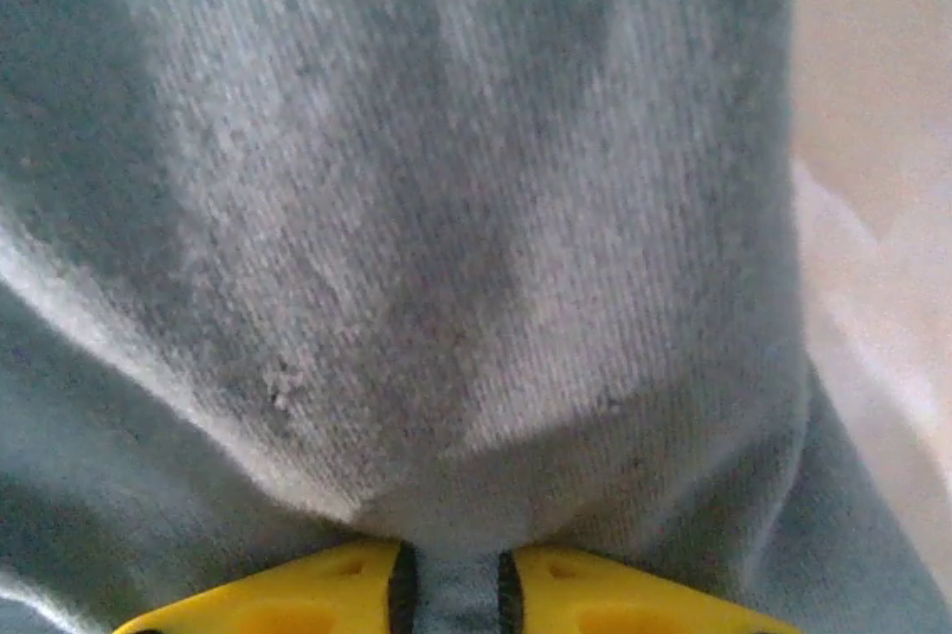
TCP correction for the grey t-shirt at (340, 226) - 12 millimetres to the left; 52 millimetres up
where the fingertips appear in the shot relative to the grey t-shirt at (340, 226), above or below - below
